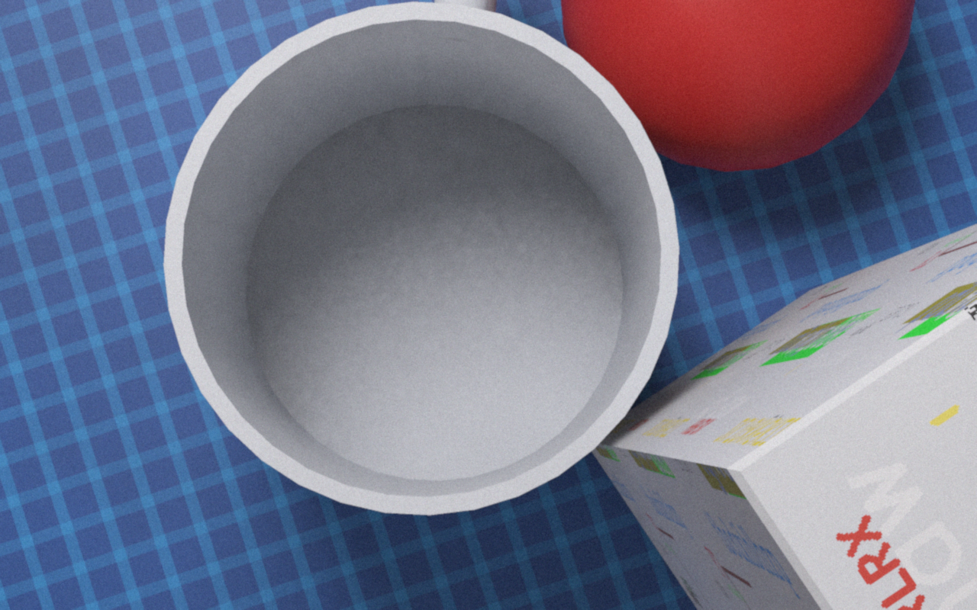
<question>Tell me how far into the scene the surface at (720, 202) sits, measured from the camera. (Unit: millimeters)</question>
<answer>The camera is 444 millimeters from the surface at (720, 202).</answer>
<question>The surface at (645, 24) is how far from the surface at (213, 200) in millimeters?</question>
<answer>Roughly 88 millimeters.</answer>
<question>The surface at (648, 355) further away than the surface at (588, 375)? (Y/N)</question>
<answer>N.</answer>
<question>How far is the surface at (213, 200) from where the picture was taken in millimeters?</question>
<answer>Maybe 371 millimeters.</answer>
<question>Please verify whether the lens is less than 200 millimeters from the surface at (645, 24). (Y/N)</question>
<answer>N.</answer>
